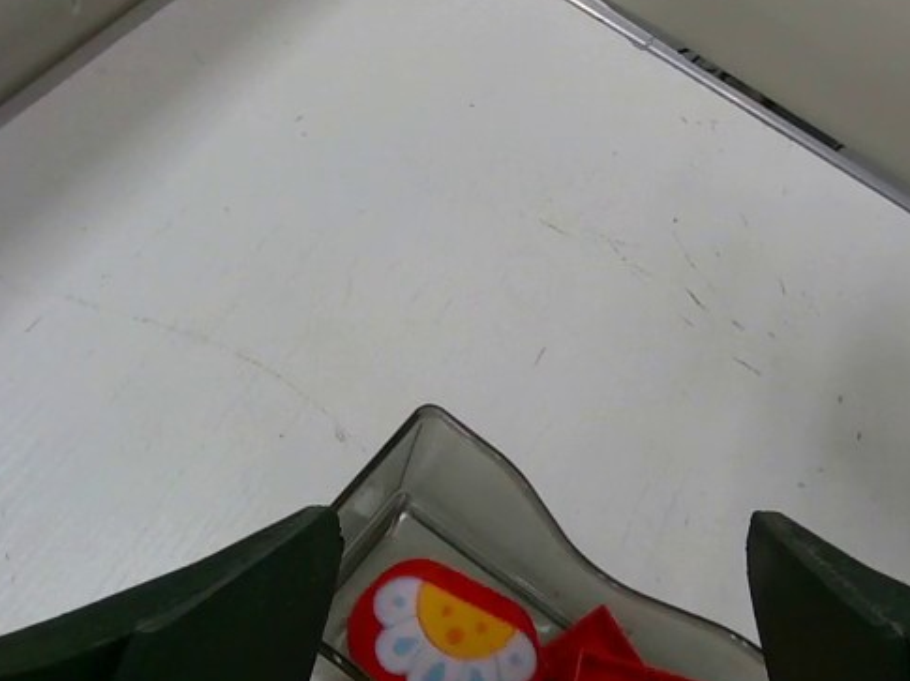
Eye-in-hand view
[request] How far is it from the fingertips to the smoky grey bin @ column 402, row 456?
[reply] 0.093 m
